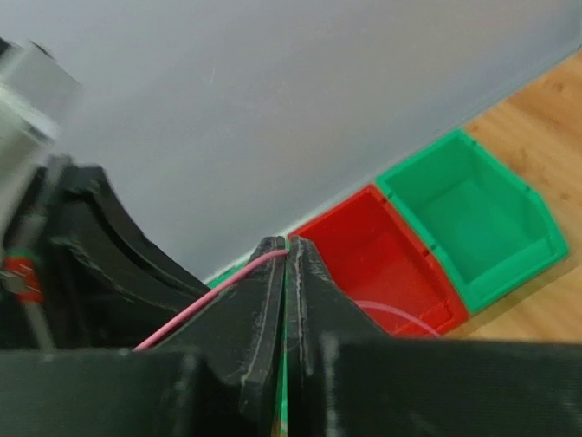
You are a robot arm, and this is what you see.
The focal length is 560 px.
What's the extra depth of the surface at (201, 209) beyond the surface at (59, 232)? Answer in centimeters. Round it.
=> 56 cm.
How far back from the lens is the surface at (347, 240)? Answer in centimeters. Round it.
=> 69 cm.
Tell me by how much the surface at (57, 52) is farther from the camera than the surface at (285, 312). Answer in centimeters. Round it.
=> 48 cm.
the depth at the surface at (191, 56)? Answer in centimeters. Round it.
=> 62 cm.
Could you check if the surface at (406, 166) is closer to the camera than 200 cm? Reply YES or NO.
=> YES.
